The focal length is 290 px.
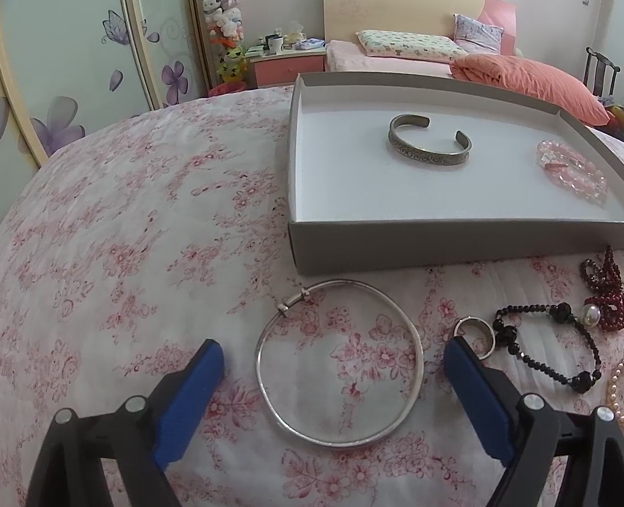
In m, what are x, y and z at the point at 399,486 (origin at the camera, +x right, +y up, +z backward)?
(0.030, -0.084, -0.077)

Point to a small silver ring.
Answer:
(476, 334)

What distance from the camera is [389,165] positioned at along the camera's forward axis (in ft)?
0.621

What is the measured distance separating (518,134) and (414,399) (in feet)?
0.915

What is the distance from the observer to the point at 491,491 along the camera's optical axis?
68 millimetres

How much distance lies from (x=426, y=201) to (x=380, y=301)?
7.6 centimetres

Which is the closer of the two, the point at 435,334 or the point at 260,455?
the point at 260,455

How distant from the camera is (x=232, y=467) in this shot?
8.6cm

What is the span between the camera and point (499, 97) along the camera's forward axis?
0.241 m

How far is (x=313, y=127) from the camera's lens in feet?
0.750

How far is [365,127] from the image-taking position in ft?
0.737

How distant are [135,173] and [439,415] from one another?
0.276 meters

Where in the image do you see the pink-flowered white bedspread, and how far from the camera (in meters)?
(122,241), 0.166 meters

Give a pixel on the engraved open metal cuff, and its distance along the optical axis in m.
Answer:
[429, 141], 0.208 m

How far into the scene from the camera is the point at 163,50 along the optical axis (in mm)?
1158

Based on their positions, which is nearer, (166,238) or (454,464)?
(454,464)

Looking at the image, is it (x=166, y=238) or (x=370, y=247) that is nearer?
(x=370, y=247)

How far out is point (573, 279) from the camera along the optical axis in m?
0.122

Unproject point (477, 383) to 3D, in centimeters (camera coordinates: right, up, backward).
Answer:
(5.2, -4.1, -7.5)

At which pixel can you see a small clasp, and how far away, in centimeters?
(283, 307), 12.3 centimeters

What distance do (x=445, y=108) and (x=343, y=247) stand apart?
22.9 centimetres
